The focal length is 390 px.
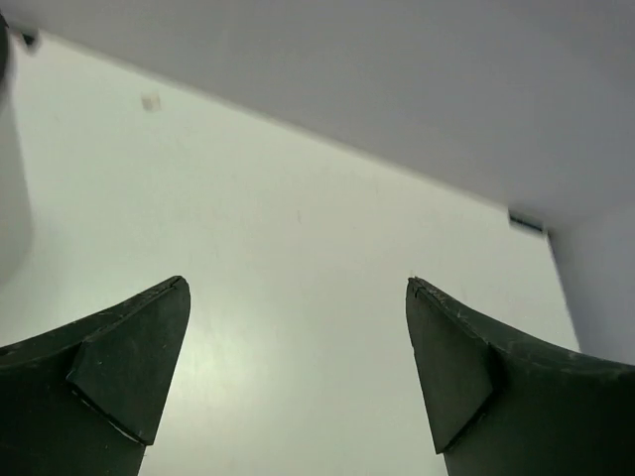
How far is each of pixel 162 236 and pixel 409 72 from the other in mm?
403

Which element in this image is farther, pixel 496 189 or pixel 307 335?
pixel 496 189

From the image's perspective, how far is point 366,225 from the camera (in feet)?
2.076

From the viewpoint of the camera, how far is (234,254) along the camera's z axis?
20.10 inches

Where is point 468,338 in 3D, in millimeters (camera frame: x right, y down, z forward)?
(36, 22, 88)

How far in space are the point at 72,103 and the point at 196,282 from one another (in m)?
0.289

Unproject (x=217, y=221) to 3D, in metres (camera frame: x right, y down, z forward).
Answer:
(-0.123, -0.027, 0.521)

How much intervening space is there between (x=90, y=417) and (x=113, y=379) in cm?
1.0

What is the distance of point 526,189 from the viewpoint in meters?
0.763

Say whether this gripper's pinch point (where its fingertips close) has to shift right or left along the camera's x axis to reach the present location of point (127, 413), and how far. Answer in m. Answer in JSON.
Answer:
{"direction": "left", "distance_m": 0.042}

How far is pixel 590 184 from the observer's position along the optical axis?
737 millimetres

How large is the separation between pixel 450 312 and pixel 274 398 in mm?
394

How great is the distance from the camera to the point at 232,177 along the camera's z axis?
22.13 inches

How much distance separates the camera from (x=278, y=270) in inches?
20.80

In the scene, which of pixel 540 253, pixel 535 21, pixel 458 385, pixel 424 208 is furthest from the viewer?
pixel 540 253

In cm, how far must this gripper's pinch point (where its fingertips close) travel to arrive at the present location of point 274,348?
35.0

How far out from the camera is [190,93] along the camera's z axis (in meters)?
0.593

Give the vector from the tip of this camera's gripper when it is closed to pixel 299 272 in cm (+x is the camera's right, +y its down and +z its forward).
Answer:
(-1.0, 2.5, 39.2)

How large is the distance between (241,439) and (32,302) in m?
0.259

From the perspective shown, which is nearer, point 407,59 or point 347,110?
point 407,59

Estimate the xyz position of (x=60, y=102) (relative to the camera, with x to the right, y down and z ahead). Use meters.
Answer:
(-0.323, -0.180, 0.497)

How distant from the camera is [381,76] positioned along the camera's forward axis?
55.4 cm

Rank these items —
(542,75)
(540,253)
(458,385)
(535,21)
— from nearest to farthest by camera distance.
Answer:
(458,385)
(535,21)
(542,75)
(540,253)

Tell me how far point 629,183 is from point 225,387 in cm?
80.9

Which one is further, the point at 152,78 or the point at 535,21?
the point at 152,78

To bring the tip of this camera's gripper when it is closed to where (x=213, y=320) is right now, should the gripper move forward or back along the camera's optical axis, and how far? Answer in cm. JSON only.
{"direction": "forward", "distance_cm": 31.2}

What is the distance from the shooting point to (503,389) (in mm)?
73
